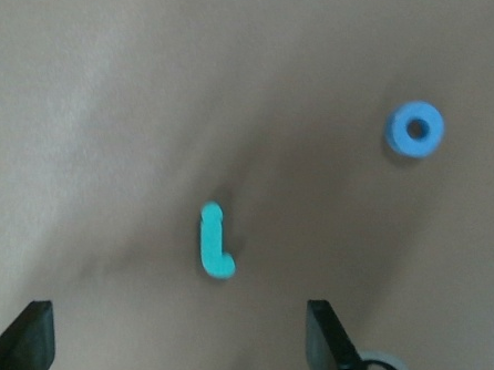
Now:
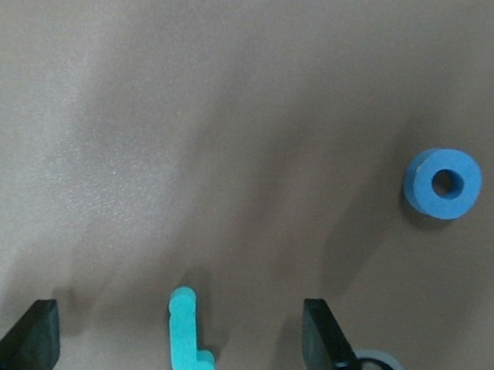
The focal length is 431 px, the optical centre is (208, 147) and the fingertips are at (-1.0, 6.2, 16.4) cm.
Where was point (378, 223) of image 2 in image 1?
[366, 162]
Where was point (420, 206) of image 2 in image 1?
[398, 147]
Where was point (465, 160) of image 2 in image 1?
[430, 110]
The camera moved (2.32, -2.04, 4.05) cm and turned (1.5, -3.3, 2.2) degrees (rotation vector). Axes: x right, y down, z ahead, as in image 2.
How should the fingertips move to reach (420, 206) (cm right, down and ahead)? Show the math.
In image 1: (398, 147)
Lens distortion: small
Corrected for the turn = (398, 147) rotated by (-1.5, 3.3, -2.2) degrees = (429, 150)
Disparity in y = 150 − 206 = -56 px
Pixels from centre = 150 − 147 = 3 px
Depth = (focal length × move down − pixels from centre × move ahead) ÷ disparity = (431 × (-2.04) − 3 × 4.05) ÷ (-56) = (-879.24 − 12.15) ÷ (-56) = -891.39 ÷ (-56) = 15.9 cm
Right of the camera = (x − centre x) × depth ÷ focal length = (420 − 208) × 15.9 ÷ 431 = 7.8 cm
Down from the camera = (y − centre y) × depth ÷ focal length = (206 − 147) × 15.9 ÷ 431 = 2.2 cm
From the fingertips = (right, down, depth) − fingertips = (7.8, 2.2, 15.9) − (-1.0, 6.2, 16.4) = (8.8, -4.0, -0.5) cm
Between the fingers? no
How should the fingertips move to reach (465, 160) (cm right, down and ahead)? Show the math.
In image 1: (430, 110)
Lens distortion: small
Corrected for the turn = (430, 110) rotated by (-1.5, 3.3, -2.2) degrees = (460, 111)
Disparity in y = 111 − 160 = -49 px
Pixels from centre = 111 − 147 = -36 px
Depth = (focal length × move down − pixels from centre × move ahead) ÷ disparity = (431 × (-2.04) − (-36) × 4.05) ÷ (-49) = (-879.24 − (-145.8)) ÷ (-49) = -733.44 ÷ (-49) = 15.0 cm
Right of the camera ≈ 9.1 cm
Down from the camera ≈ 0.4 cm
From the fingertips = (right, down, depth) − fingertips = (9.1, 0.4, 15.0) − (-1.0, 6.2, 16.4) = (10.1, -5.8, -1.4) cm
Between the fingers? no
